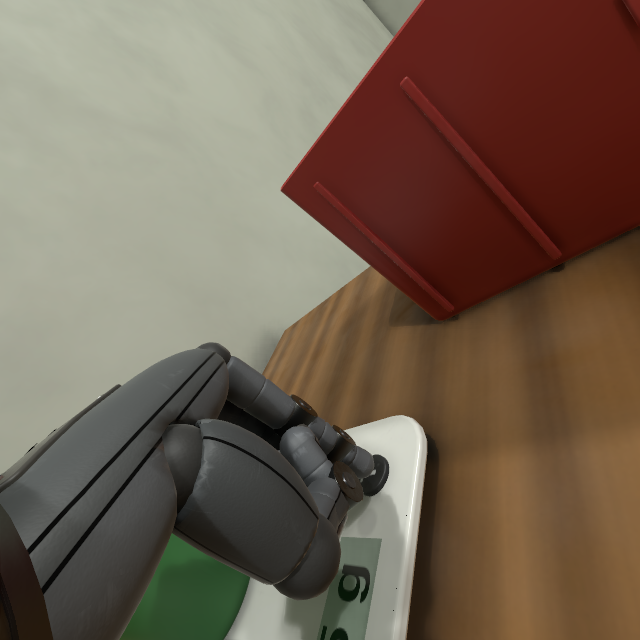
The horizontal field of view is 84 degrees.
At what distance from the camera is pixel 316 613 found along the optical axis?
13.3cm

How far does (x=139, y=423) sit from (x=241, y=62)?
0.980 meters

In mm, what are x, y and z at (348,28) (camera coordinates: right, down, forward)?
(110, -1128, 1365)

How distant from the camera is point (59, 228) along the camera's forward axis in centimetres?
42.7

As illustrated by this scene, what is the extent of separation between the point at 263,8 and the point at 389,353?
47.15 inches

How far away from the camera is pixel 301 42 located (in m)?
1.057

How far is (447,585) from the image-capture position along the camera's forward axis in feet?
0.394

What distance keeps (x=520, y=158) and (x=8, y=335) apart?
0.456m

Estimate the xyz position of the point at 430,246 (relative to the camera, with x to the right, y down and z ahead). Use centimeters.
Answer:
(5.7, -3.8, 18.2)

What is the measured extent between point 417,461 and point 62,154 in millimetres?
573

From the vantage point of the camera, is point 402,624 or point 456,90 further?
point 456,90

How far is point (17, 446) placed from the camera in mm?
326

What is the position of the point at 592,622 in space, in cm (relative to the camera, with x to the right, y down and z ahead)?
(6.8, 7.5, 8.8)

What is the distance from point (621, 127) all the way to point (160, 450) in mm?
177

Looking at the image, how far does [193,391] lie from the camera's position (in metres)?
0.089

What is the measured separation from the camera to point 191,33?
29.49 inches

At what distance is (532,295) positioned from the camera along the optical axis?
0.568 feet

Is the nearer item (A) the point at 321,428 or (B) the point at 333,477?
(B) the point at 333,477

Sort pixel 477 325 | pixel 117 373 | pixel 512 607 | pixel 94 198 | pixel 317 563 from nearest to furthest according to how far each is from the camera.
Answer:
pixel 317 563 < pixel 512 607 < pixel 477 325 < pixel 117 373 < pixel 94 198

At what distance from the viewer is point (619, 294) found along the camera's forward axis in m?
0.137

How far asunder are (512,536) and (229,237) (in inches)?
21.70

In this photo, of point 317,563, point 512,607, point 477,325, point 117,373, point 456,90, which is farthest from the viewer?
point 117,373

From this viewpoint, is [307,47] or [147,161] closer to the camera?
[147,161]
